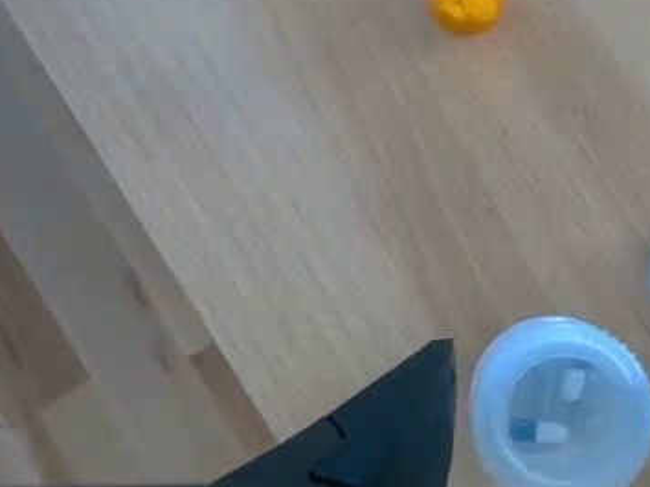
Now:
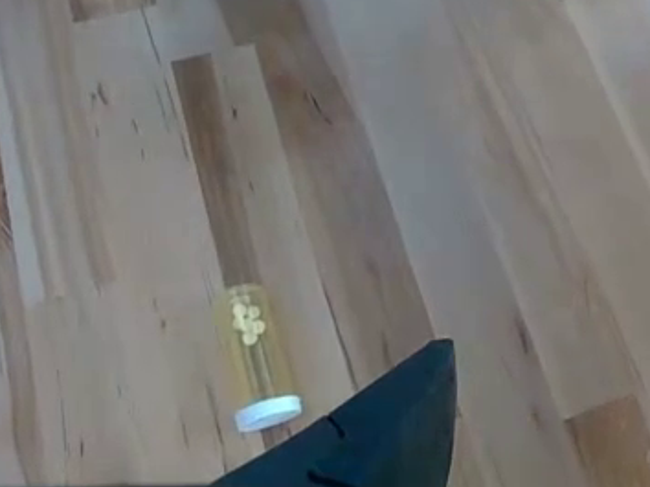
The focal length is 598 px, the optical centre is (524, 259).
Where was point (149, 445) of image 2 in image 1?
out of view
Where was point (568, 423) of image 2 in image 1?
[193, 359]
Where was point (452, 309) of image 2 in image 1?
[62, 282]
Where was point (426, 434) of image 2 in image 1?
on the gripper
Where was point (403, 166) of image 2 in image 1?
out of view
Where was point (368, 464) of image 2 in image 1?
on the gripper
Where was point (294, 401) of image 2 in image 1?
out of view
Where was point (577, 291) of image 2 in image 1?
hidden
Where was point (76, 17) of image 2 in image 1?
out of view
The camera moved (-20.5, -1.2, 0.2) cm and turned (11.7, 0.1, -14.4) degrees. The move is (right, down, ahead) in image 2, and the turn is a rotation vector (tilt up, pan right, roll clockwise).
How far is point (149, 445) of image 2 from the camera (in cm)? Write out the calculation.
Same point in image 1: out of view, so can't triangulate
Depth ≈ 26.3 cm
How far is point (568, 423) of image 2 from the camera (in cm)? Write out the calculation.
Same point in image 1: (193, 359)
Lens distortion: small
With the camera's turn undone = (193, 359) rotated by (-11.7, -0.1, 14.4) degrees = (147, 398)
Shift in x = 147 − 568 = -421 px
Pixels from centre = 147 − 524 = -377 px
Depth = (focal length × move right − pixels from centre × move ahead) ÷ shift = (598 × (-20.5) − (-377) × 0.2) ÷ (-421) = (-12259 − (-75.4)) ÷ (-421) = -12183.6 ÷ (-421) = 28.9 cm
